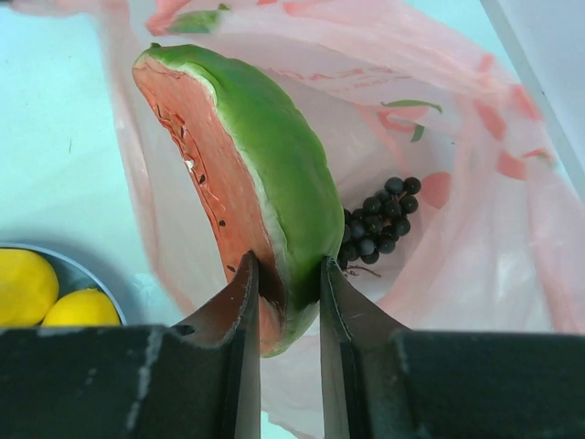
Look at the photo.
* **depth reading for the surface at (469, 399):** 3.0 centimeters
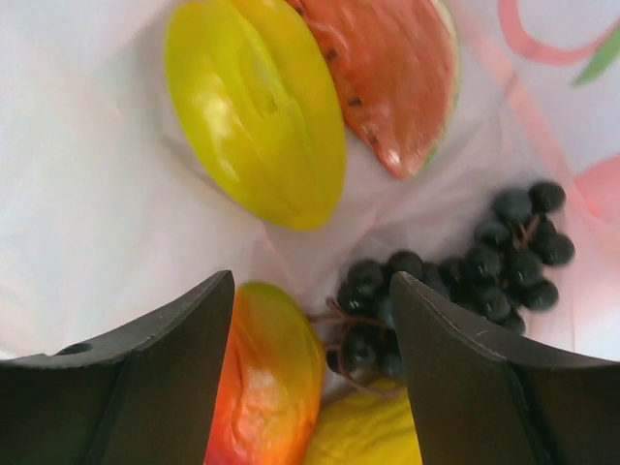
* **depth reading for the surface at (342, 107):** 16.7 centimeters
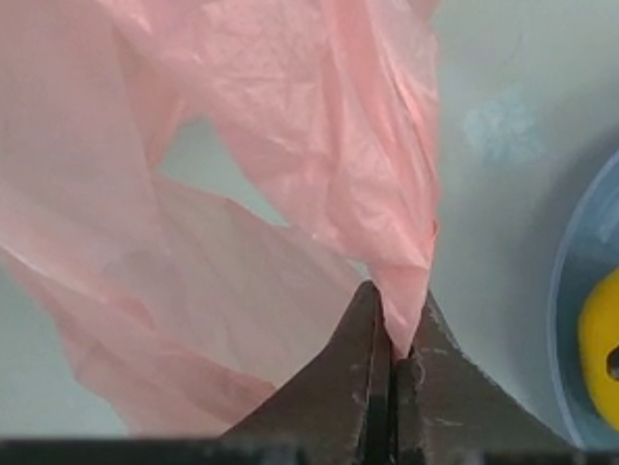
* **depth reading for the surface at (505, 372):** 34.5 centimeters
